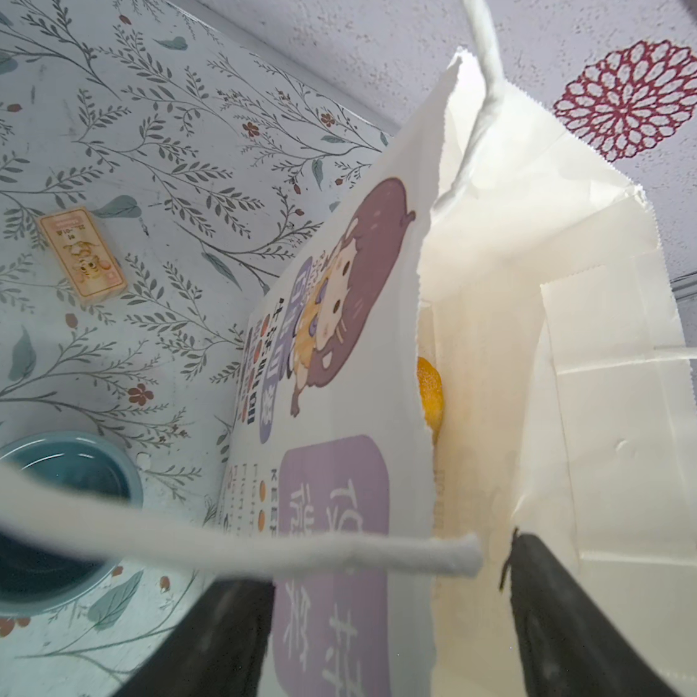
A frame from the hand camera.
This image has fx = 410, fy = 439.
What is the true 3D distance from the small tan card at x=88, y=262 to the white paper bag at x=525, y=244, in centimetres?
28.5 centimetres
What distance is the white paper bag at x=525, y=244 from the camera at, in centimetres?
22.4 centimetres.
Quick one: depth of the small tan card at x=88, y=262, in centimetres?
Depth: 28.2 centimetres.
